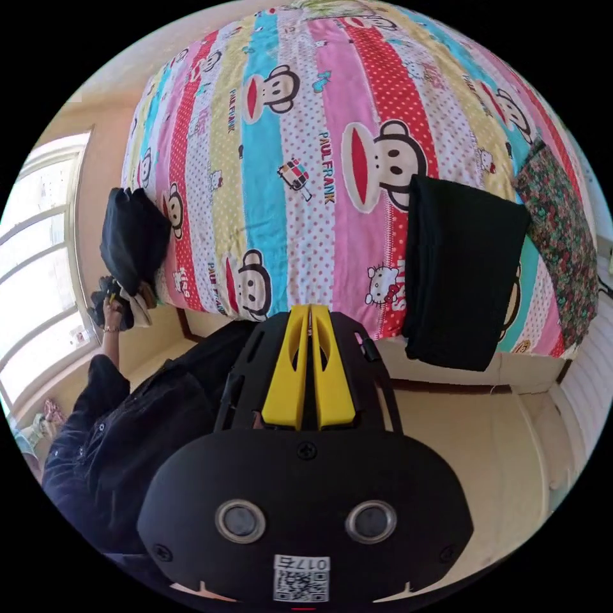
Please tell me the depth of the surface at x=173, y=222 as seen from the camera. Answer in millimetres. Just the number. 454
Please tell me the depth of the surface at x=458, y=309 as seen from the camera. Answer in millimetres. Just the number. 259
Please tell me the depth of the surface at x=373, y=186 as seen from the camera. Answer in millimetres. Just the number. 273
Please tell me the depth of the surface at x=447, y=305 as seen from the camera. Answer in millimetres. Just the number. 262
